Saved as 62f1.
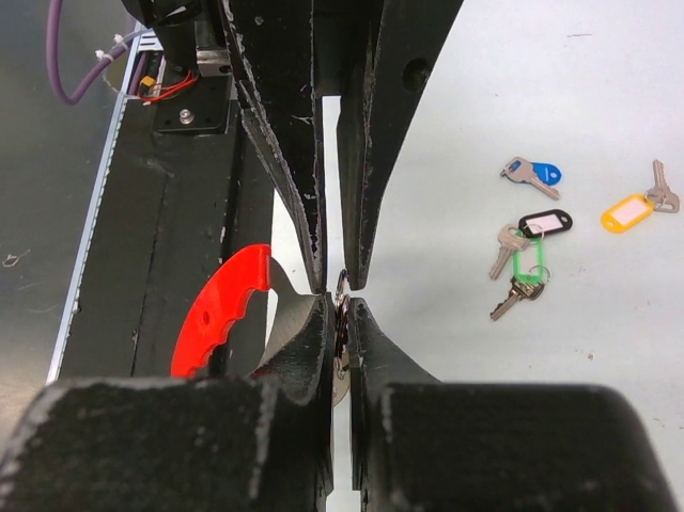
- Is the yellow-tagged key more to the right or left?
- right
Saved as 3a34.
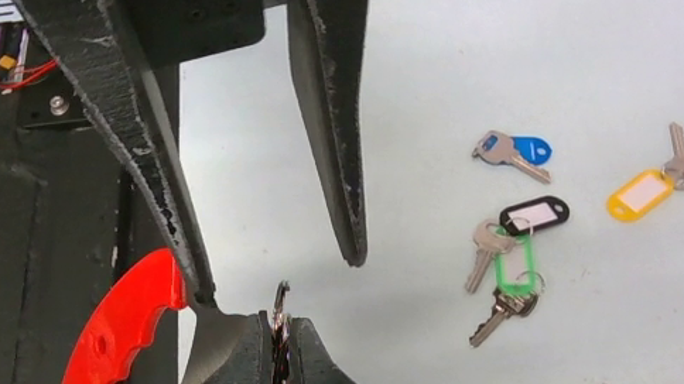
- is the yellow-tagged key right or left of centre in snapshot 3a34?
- right
